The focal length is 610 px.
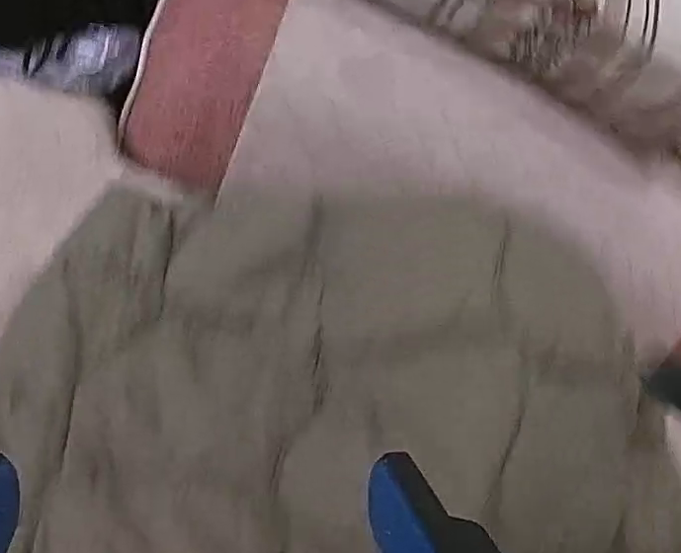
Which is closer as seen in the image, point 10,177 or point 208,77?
point 10,177

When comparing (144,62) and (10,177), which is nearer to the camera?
(10,177)

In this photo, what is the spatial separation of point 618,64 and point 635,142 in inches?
5.59

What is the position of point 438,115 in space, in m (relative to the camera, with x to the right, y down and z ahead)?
(0.099, -0.154, 0.569)

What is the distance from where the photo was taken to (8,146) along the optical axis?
0.432 metres

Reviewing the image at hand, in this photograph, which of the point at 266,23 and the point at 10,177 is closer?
the point at 10,177

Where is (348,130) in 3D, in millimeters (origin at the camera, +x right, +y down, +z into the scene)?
(10, -132, 546)

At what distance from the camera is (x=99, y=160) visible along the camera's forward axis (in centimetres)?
49.2

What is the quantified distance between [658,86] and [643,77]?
2.3 cm

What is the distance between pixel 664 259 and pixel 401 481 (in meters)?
0.717

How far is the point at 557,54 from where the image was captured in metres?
0.580

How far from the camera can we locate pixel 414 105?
56.0 centimetres

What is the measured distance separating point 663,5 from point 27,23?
0.666 metres

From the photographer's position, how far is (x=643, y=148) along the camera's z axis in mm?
693

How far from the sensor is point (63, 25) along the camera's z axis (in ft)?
1.675

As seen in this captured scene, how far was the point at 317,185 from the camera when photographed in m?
0.563

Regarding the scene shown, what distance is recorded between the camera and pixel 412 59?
561mm

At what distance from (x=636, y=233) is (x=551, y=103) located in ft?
0.604

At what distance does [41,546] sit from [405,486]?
204 mm

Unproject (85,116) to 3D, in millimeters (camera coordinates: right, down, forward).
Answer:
(-232, -153, 516)

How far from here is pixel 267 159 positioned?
54.5 cm
